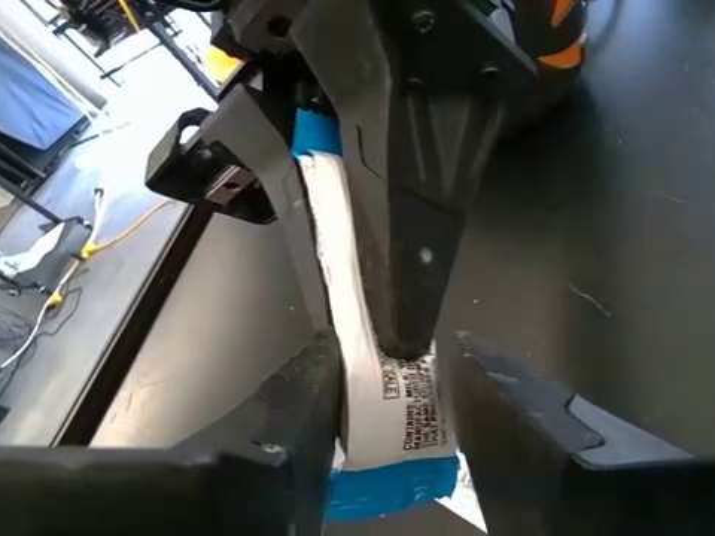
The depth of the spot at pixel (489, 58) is 11.3 centimeters.
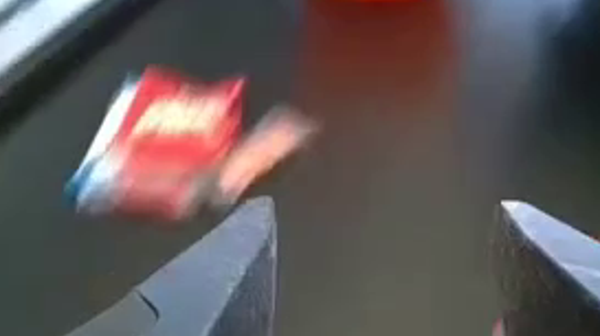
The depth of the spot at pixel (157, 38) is 59.5 centimeters.
